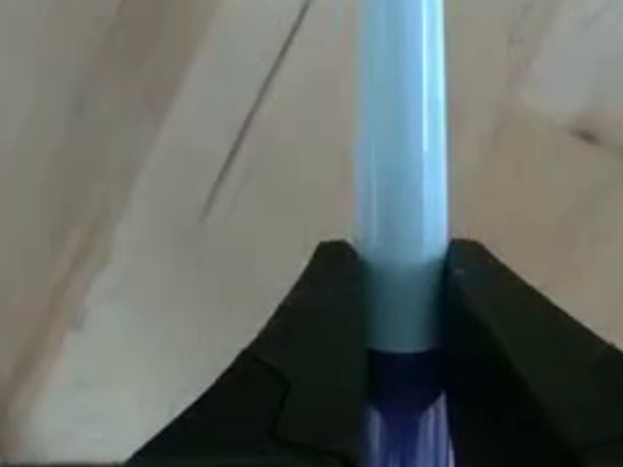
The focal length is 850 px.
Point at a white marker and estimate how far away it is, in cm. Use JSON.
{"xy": [401, 167], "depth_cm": 9.7}
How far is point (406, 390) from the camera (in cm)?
9.5
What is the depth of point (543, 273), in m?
0.131
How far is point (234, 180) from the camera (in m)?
0.126
